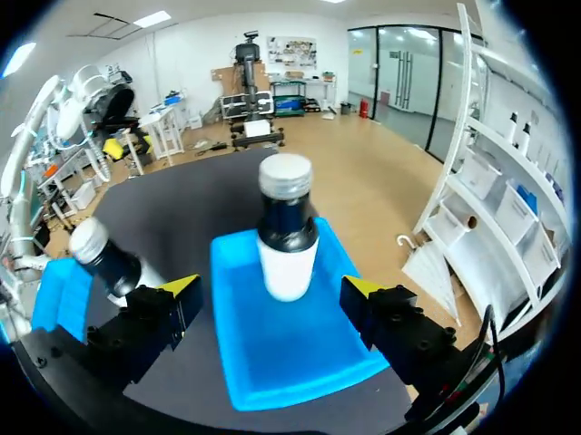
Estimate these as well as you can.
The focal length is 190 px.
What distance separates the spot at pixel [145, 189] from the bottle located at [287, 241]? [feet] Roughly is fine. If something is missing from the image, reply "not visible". About 2 ft.
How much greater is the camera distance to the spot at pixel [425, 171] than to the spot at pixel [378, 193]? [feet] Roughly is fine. About 1 ft.
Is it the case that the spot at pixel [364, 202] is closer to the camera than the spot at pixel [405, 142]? Yes.
